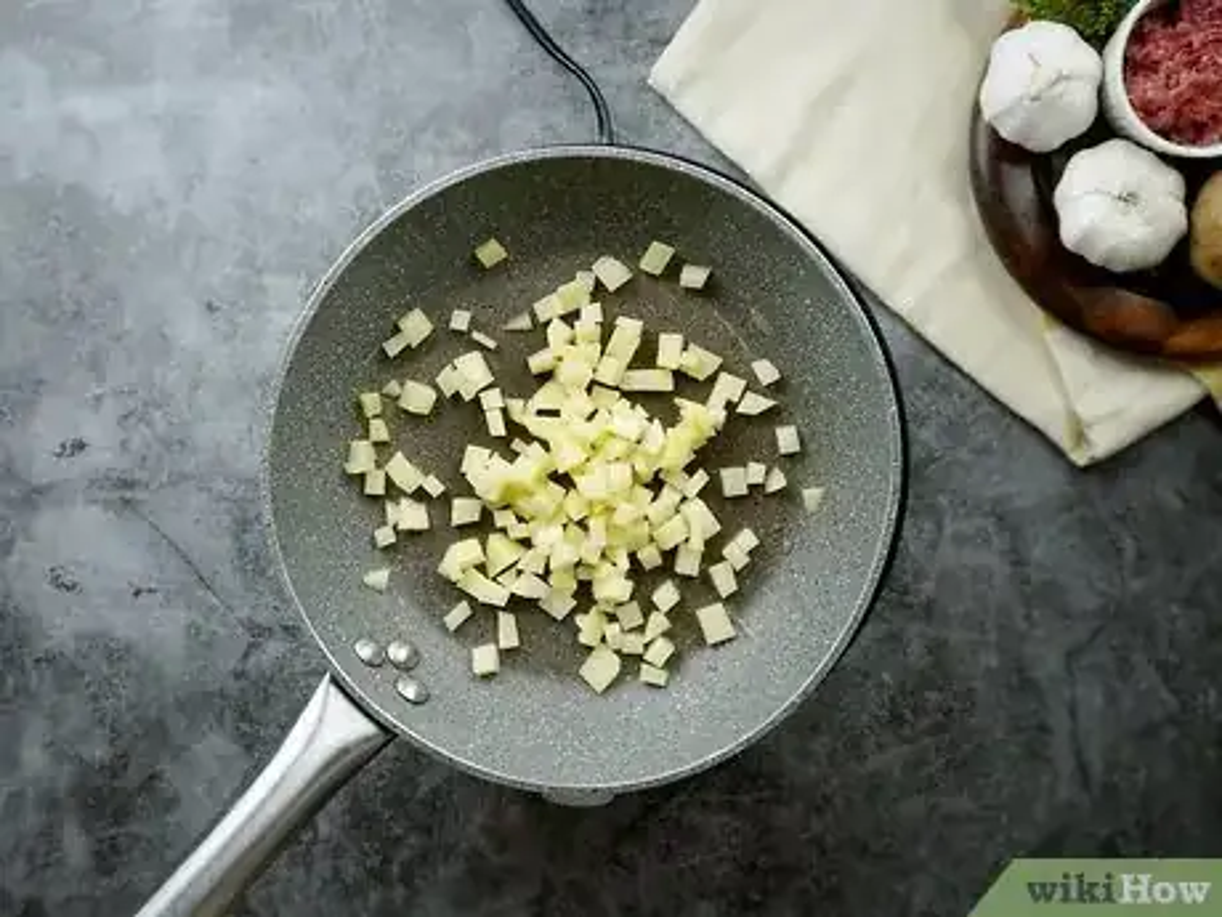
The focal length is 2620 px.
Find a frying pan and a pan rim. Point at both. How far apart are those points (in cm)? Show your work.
Frying pan: at (545, 679), depth ≈ 118.2 cm
Pan rim: at (819, 261), depth ≈ 113.8 cm
Offset in the image plane ≈ 22.0 cm
Depth offset = 118.2 − 113.8 = 4.4 cm
Straight-line distance = √(offset in the image plane² + depth offset²) = √(22.0² + 4.4²) = 22.4 cm
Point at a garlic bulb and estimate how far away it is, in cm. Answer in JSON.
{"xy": [1042, 86], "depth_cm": 112.3}
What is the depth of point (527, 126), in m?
1.223
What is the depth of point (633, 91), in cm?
122.1
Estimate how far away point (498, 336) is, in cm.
119.7
